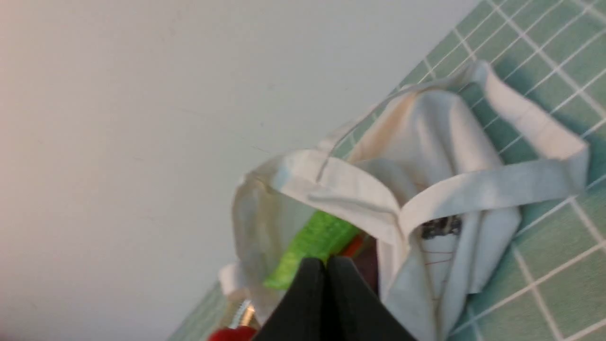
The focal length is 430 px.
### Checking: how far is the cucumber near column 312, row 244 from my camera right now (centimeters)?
Roughly 39.5 centimeters

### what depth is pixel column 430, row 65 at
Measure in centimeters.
Roughly 51.7 centimeters

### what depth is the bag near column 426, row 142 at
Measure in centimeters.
Roughly 37.4 centimeters

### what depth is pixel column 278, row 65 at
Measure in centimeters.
Roughly 53.3 centimeters

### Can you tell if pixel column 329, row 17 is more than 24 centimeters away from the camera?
Yep

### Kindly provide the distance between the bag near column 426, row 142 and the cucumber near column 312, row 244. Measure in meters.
Roughly 0.137 meters

